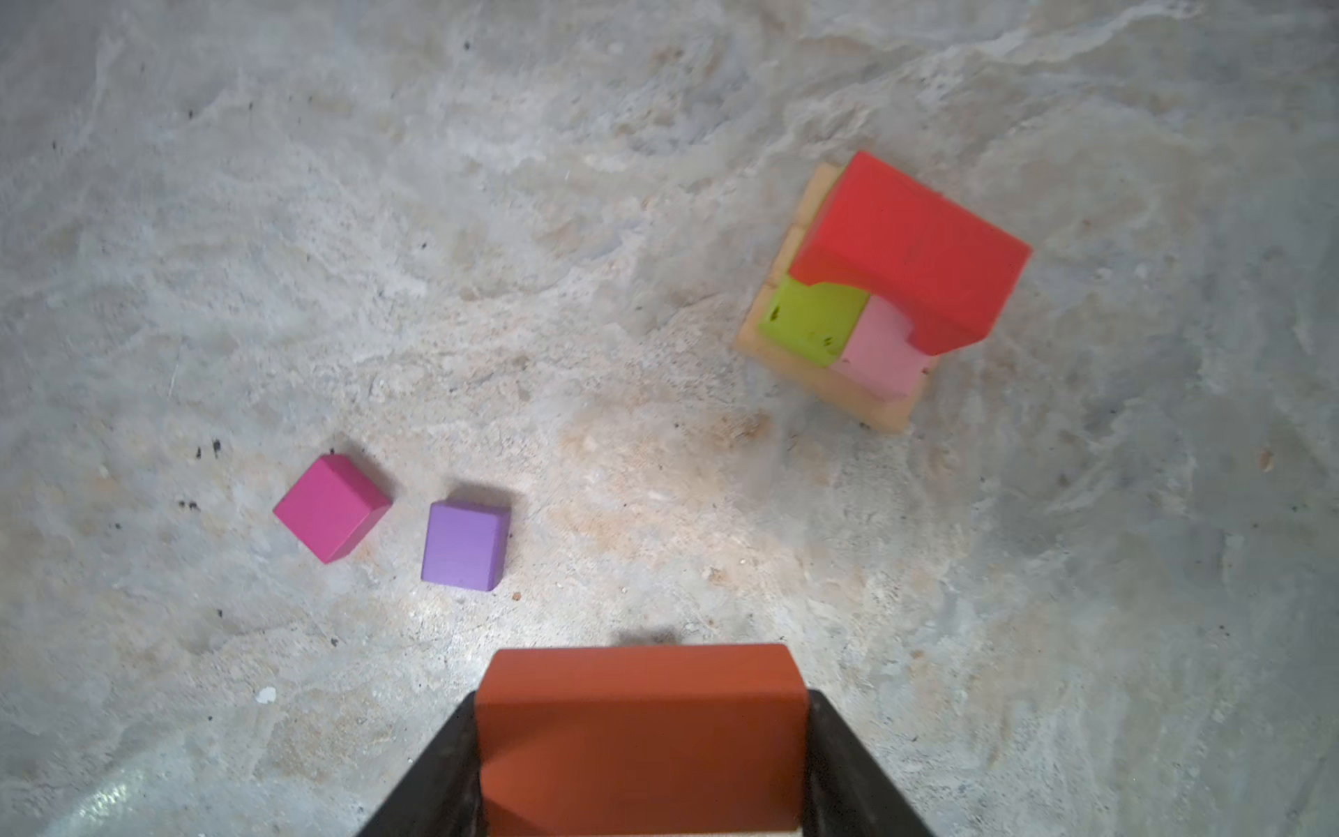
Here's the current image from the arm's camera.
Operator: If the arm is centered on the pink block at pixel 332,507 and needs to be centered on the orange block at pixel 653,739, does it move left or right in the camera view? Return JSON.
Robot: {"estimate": "right"}
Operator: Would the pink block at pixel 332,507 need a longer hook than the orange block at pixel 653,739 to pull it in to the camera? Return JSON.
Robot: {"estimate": "yes"}
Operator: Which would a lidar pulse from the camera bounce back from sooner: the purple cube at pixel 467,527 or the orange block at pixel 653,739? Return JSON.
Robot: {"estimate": "the orange block"}
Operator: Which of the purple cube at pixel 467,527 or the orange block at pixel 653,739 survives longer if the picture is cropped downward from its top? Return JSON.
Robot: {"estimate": "the orange block"}
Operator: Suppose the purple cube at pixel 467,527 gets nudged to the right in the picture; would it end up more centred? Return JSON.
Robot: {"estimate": "yes"}
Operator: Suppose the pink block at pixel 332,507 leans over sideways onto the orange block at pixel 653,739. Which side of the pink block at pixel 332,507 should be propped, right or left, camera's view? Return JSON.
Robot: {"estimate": "right"}
